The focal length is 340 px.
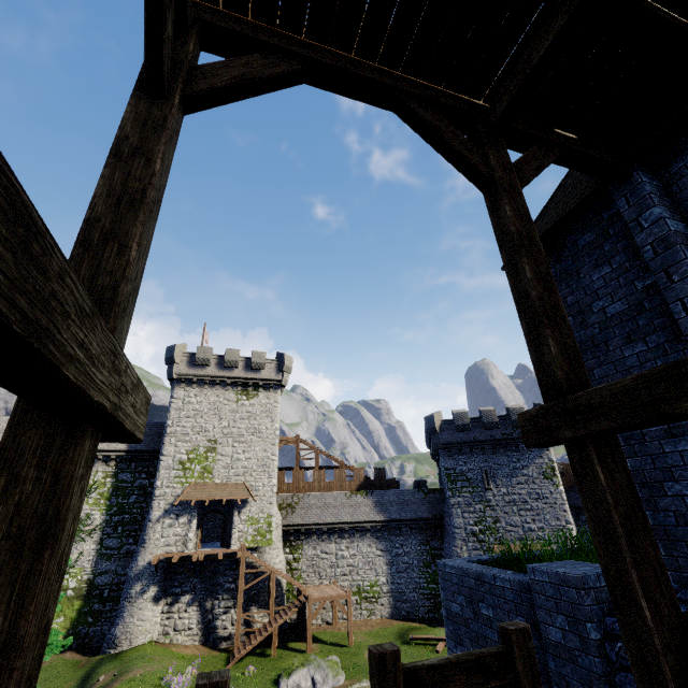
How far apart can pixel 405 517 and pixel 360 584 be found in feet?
22.2

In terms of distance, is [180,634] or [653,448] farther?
[180,634]

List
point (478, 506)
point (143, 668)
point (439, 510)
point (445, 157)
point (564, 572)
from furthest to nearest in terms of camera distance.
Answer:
point (439, 510)
point (478, 506)
point (143, 668)
point (564, 572)
point (445, 157)

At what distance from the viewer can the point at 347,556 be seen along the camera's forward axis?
31.0 meters

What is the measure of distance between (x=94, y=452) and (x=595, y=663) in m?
6.54

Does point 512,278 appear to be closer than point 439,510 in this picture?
Yes

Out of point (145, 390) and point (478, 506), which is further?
point (478, 506)

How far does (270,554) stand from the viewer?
28.3 meters

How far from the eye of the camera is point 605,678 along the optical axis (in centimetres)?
446

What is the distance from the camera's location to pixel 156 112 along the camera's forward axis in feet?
9.46

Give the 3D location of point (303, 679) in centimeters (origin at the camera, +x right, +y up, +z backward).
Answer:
(-229, -1907, -1953)

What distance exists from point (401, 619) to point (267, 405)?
2160cm

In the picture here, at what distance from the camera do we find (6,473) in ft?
5.25

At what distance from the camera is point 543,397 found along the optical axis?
3203mm

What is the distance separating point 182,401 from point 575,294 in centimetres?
3169

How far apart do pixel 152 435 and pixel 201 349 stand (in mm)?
8901

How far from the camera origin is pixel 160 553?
26.2 m

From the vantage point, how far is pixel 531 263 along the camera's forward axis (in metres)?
3.60

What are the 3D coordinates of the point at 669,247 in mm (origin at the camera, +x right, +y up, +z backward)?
(4542, 1344, -4805)

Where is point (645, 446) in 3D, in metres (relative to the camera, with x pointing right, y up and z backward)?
(4.57, -1.56, -5.22)

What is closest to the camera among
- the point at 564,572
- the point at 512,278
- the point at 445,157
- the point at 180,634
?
the point at 512,278

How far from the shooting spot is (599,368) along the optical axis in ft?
19.7

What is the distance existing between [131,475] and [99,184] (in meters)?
34.8
